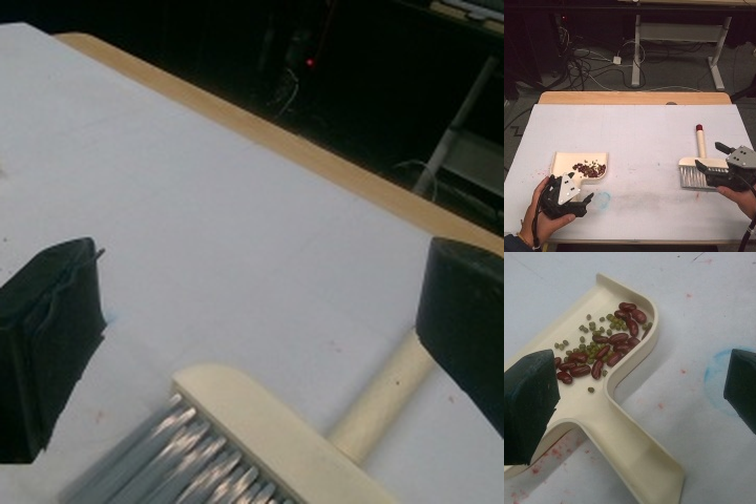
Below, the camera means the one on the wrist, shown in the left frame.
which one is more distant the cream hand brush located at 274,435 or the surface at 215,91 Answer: The more distant is the surface at 215,91.
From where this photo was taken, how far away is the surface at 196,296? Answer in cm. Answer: The depth is 29.3 centimeters.
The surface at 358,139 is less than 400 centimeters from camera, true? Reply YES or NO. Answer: YES
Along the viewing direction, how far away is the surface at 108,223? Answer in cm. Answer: 32.7 centimeters, roughly.
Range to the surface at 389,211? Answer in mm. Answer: The surface at 389,211 sits about 468 millimeters away.
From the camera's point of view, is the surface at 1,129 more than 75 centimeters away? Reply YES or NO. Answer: NO
